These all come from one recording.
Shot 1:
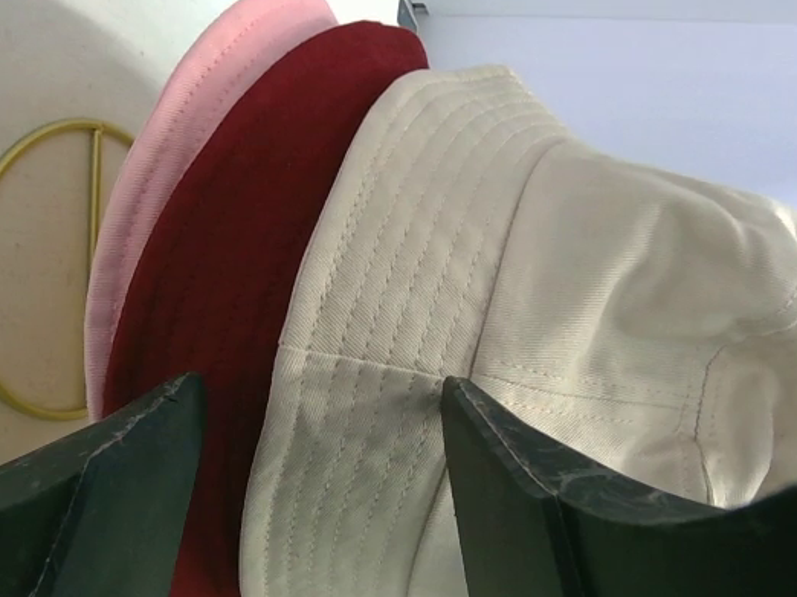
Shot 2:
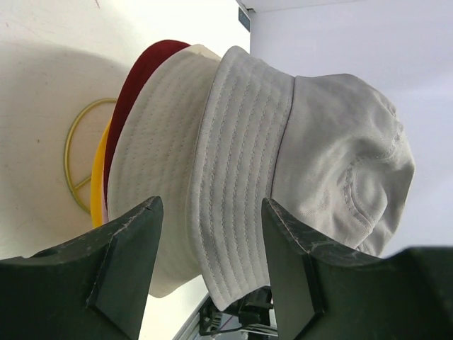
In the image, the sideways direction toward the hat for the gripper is right.
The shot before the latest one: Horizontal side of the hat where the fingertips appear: right
